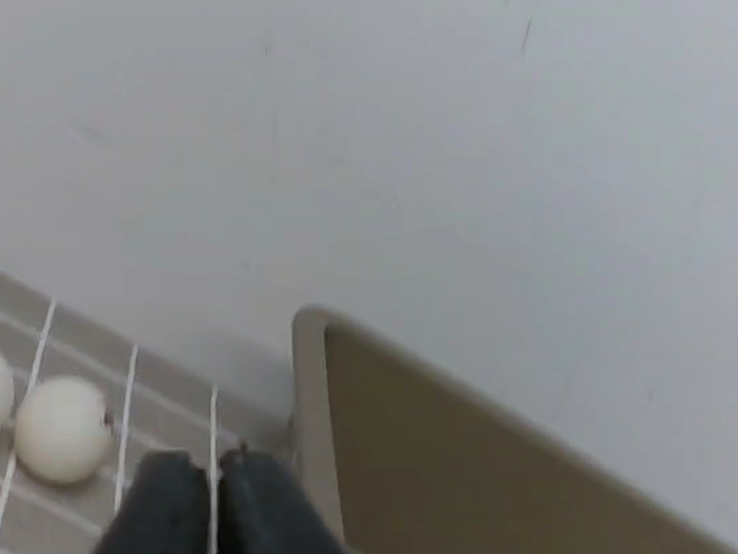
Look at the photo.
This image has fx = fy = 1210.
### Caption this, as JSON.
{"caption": "White round objects on a lined surface beside a brownish bin"}

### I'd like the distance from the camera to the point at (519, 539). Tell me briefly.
Estimated at 60.5 centimeters.

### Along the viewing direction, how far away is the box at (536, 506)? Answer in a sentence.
I'd estimate 60.1 centimeters.

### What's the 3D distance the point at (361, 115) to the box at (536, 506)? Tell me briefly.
Close to 20.4 centimeters.

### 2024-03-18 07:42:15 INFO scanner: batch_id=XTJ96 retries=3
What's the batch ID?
XTJ96

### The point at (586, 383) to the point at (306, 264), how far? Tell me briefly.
16.3 centimeters

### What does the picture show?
A blurry, tilted view shows dark gripper fingers near white round objects on a surface with white lines, next to a brownish bin and a pale grey wall.

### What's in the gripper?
Nothing that can be seen

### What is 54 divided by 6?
54 divided by 6 is 9.

